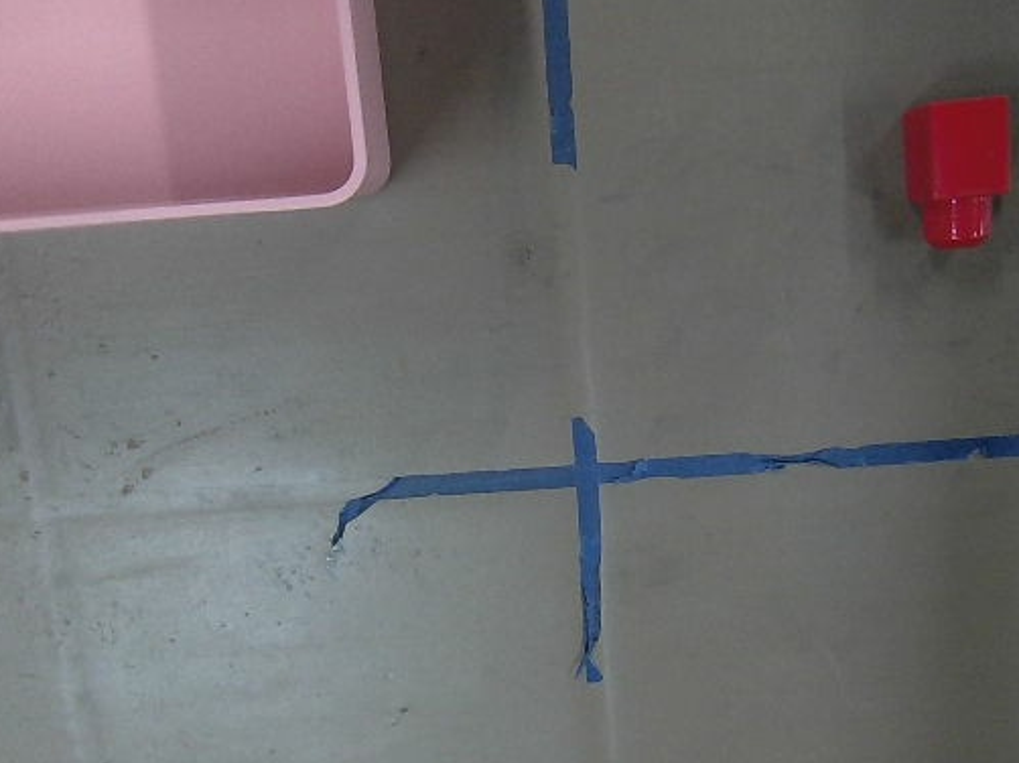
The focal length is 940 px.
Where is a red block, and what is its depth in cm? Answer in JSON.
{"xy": [957, 139], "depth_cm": 36.8}
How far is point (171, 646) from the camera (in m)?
0.443
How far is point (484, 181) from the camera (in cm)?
39.9
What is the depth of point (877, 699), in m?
0.454
